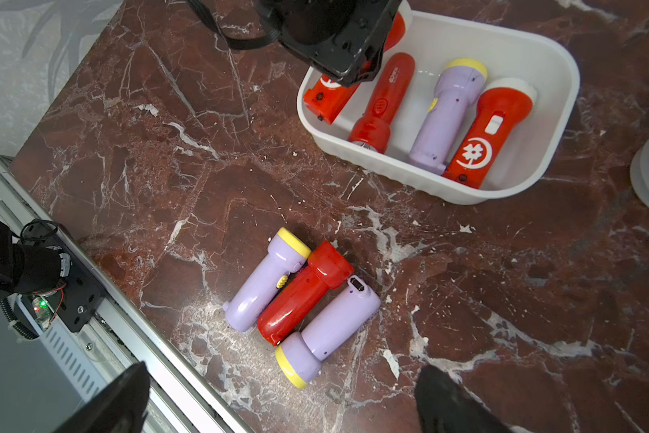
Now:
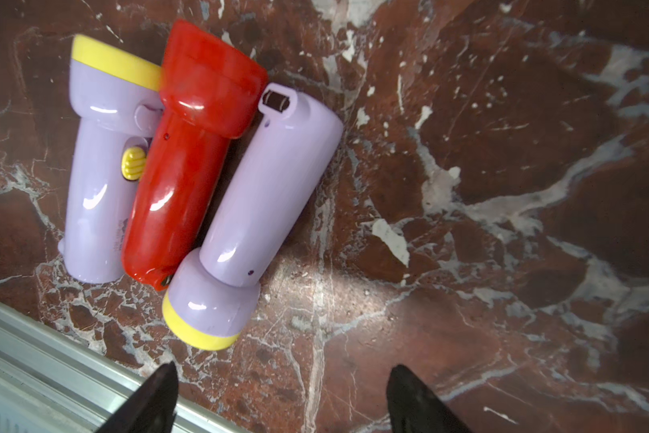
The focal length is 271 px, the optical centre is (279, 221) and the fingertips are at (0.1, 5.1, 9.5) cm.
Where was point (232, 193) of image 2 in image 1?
[325, 313]
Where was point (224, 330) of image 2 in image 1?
[306, 377]
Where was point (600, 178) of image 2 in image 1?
[487, 365]
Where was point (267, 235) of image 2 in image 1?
[338, 338]
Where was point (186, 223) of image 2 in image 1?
[297, 317]
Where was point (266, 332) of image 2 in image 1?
[312, 393]
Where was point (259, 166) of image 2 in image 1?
[343, 307]
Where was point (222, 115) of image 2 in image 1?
[332, 280]
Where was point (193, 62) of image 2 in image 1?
[328, 258]
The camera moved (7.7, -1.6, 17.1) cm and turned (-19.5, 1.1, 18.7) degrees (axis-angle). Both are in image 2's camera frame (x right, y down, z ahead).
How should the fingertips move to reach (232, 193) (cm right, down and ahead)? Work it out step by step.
In image 1: (325, 313)
Lens distortion: small
Corrected for the turn = (325, 313) rotated by (19.5, -1.1, -18.7) degrees = (329, 201)
Parallax in x = 329 - 232 = 97 px
Pixels from centre = 329 - 279 = 50 px
Depth = (focal length * move right - pixels from centre * move ahead) / parallax = (271 * 7.7 - 50 * 17.1) / 97 = (2086.7 - 855) / 97 = 1231.7 / 97 = 12.7 cm
Right of the camera = (x - centre x) * depth / focal length = (232 - 279) * 12.7 / 271 = -2.2 cm
Down from the camera = (y - centre y) * depth / focal length = (193 - 221) * 12.7 / 271 = -1.3 cm
From the fingertips = (right, down, depth) - fingertips = (-2.2, -1.3, 12.7) - (0.1, 5.1, 9.5) = (-2.3, -6.4, 3.2) cm
Between the fingers? no
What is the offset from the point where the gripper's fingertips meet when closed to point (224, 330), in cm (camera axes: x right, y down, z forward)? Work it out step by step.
In image 1: (306, 377)
Lens distortion: small
Corrected for the turn = (306, 377) rotated by (19.5, -1.1, -18.7) degrees = (327, 259)
Parallax in x = 327 - 224 = 103 px
Pixels from centre = 327 - 279 = 48 px
Depth = (focal length * move right - pixels from centre * move ahead) / parallax = (271 * 7.7 - 48 * 17.1) / 103 = (2086.7 - 820.8) / 103 = 1265.9 / 103 = 12.3 cm
Right of the camera ≈ -2.5 cm
Down from the camera ≈ 4.6 cm
From the fingertips = (right, down, depth) - fingertips = (-2.5, 4.6, 12.3) - (0.1, 5.1, 9.5) = (-2.6, -0.5, 2.8) cm
Between the fingers? no
